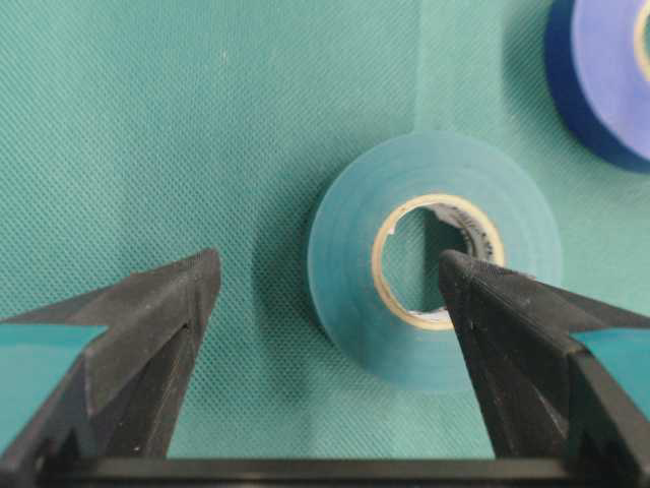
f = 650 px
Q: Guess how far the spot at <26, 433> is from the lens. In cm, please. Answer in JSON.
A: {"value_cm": 8.4}
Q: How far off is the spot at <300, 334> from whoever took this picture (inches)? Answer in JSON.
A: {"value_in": 7.2}
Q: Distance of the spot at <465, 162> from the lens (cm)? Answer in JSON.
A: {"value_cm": 17.2}
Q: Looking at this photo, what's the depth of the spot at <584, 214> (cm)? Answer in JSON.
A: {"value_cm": 19.6}
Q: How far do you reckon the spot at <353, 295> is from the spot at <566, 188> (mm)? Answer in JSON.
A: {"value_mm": 78}
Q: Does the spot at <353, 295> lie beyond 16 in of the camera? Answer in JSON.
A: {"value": false}
